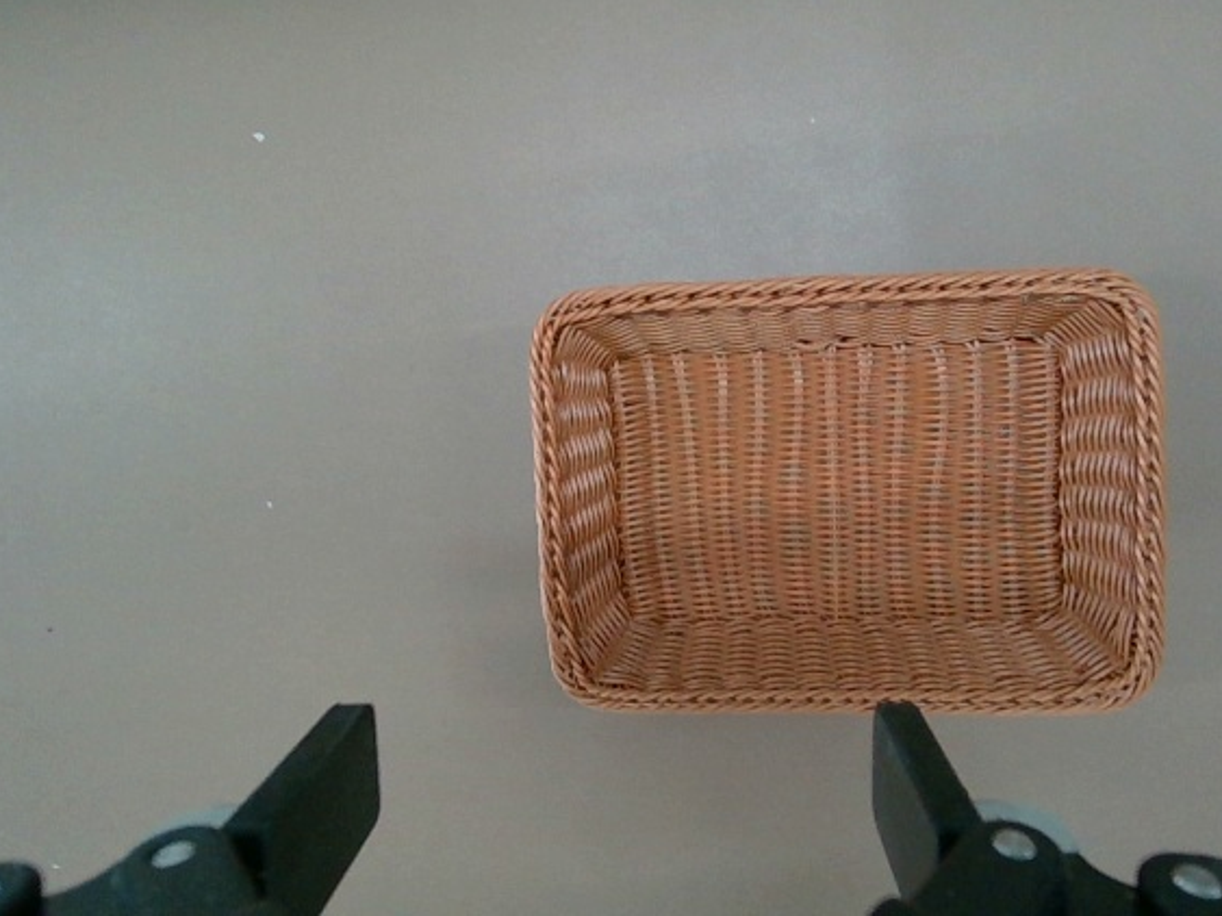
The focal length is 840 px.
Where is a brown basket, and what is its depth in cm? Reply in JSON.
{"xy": [858, 491], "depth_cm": 51.6}
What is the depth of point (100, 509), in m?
0.575
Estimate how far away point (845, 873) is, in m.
0.536
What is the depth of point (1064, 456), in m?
0.499
